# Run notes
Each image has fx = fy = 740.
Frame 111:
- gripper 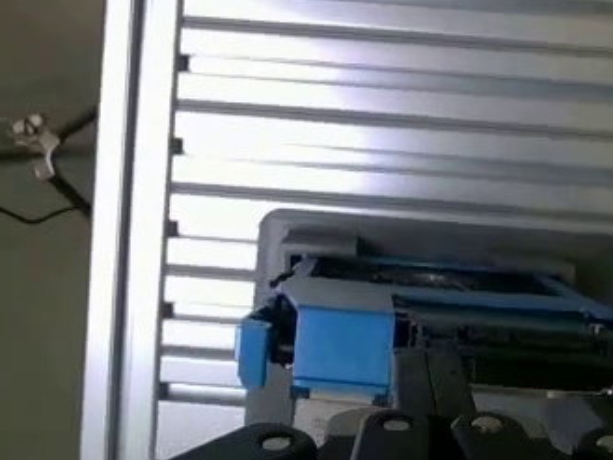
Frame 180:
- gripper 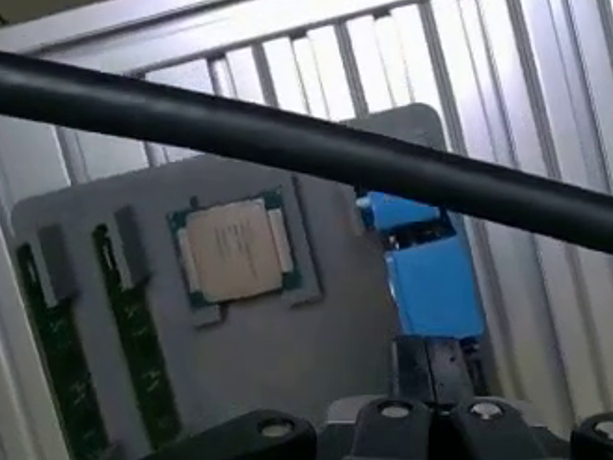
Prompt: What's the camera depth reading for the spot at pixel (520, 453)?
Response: around 9.9 centimeters

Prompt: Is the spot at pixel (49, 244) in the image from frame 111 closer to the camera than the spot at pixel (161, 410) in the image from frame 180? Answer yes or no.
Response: no

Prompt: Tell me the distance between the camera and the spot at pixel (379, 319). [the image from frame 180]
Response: around 34.6 centimeters

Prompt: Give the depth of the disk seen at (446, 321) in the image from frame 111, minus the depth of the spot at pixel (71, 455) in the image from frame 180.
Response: -14.4 centimeters

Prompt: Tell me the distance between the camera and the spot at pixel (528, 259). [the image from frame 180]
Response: around 34.0 centimeters

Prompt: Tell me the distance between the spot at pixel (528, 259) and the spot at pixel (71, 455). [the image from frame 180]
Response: around 22.8 centimeters

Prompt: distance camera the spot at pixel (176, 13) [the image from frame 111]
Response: around 35.2 centimeters

